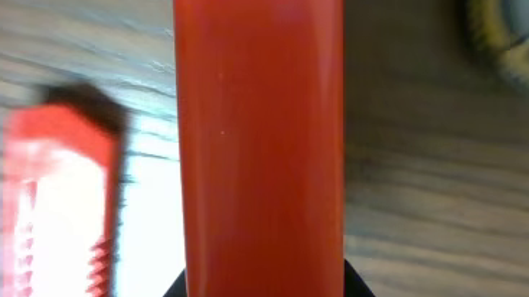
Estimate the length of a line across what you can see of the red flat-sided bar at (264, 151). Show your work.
True size: about 2.2 cm
Edges: (181, 153), (342, 151)
Apparent size = sqrt((342 - 181)^2 + (153 - 151)^2) = 161 px
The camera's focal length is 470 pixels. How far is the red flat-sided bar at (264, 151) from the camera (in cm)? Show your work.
Depth = focal length * true size / apparent size = 470 * 2.2 / 161 = 6.4 cm
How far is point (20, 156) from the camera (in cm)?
10.9
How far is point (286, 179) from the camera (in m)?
0.064
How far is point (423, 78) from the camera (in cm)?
11.1
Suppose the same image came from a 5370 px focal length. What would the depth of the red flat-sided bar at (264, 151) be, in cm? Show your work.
Depth = focal length * true size / apparent size = 5370 * 2.2 / 161 = 73.4 cm
